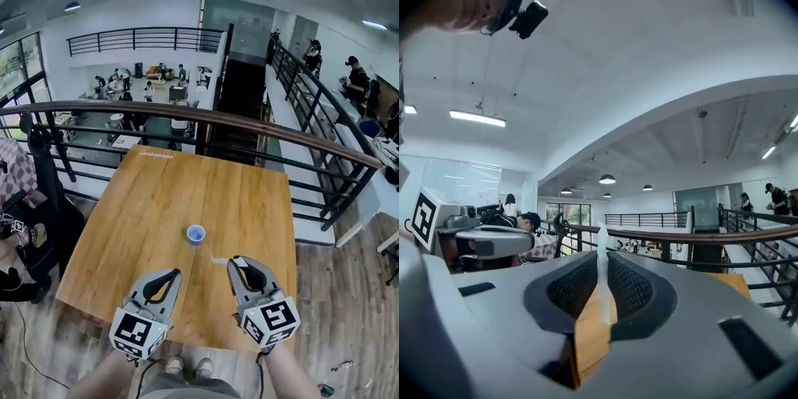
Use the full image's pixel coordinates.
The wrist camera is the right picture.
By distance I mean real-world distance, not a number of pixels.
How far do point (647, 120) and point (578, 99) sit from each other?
6.510 ft

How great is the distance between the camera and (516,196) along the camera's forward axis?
10.738ft

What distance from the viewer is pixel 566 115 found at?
257.1 cm

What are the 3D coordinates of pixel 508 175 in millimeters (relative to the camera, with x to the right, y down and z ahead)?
(-2614, -673, 2954)

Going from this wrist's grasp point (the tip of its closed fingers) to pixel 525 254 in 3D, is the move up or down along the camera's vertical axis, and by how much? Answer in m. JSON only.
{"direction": "down", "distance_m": 0.652}

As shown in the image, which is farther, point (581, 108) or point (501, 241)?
point (581, 108)

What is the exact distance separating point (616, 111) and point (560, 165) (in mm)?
1567

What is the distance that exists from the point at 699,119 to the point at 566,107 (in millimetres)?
3604

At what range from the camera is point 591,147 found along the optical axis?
173.4 cm

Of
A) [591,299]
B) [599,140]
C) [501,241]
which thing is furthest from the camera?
[599,140]

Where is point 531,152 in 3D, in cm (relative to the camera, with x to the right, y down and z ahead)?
(-211.0, -144.4, 332.8)

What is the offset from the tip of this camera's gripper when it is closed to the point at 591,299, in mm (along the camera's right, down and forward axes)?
(-41, 466, 398)

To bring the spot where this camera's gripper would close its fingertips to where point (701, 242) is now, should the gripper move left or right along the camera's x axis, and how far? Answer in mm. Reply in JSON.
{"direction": "right", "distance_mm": 741}

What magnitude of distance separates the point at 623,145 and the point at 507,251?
453.5 centimetres

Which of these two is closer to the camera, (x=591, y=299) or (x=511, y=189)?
(x=591, y=299)

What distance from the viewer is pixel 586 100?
1943 mm

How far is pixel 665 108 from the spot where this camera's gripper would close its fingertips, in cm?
139.1

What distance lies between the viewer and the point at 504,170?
9.296ft

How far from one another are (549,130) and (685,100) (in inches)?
139.70

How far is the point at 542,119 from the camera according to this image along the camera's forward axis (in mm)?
2696

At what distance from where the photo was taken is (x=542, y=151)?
3528 millimetres

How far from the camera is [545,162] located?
329.8cm

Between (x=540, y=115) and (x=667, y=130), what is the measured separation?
3.755 meters

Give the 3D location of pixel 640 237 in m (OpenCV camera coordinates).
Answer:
(0.390, 0.359, 1.045)

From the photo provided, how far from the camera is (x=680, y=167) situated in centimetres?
524.7

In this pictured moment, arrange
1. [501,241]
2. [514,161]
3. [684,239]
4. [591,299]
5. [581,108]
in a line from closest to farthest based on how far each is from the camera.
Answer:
[501,241] < [591,299] < [684,239] < [581,108] < [514,161]

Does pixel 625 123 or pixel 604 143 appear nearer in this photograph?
pixel 625 123
